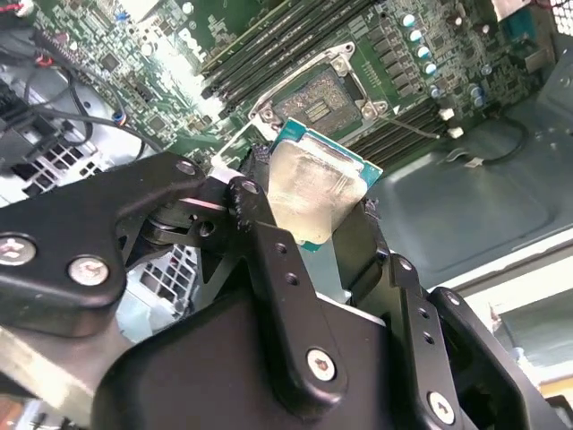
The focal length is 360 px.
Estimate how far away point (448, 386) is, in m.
0.073
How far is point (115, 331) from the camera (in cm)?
6.4
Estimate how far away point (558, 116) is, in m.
0.230
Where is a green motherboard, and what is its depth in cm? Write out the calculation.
Pixel: (192, 64)
Edges: (111, 84), (536, 84)
Size in pixels = 536 − 111 = 425 px
Real size ≈ 34.9 cm
Depth = focal length × real size / size in pixels = 360 × 34.9 / 425 = 29.6 cm
